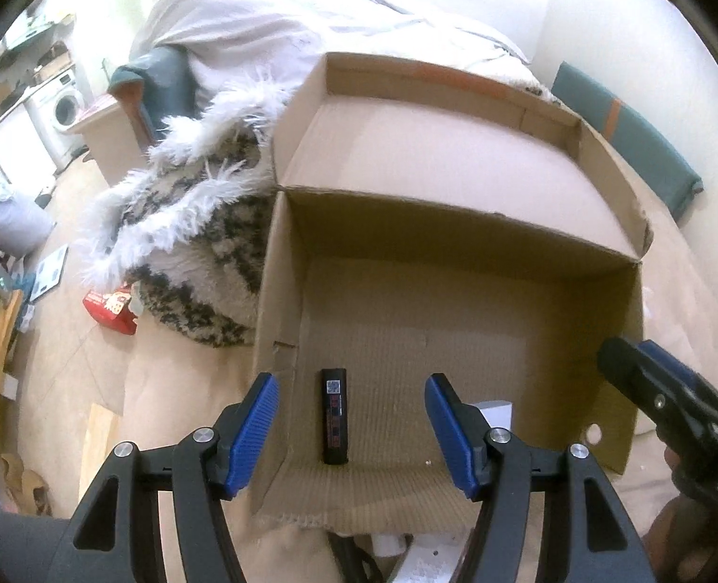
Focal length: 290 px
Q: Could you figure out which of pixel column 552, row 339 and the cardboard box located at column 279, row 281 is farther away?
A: pixel column 552, row 339
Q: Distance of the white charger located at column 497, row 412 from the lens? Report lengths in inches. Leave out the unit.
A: 8.1
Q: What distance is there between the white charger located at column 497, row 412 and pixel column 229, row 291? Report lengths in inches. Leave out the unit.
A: 9.4
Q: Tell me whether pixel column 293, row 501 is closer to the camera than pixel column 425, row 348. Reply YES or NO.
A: YES.
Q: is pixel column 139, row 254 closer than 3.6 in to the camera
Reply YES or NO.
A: NO.
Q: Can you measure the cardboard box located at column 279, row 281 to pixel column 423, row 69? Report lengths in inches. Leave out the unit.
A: 9.7
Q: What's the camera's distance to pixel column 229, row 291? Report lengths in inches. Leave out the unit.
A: 8.5
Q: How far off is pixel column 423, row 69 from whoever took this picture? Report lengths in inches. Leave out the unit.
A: 8.7
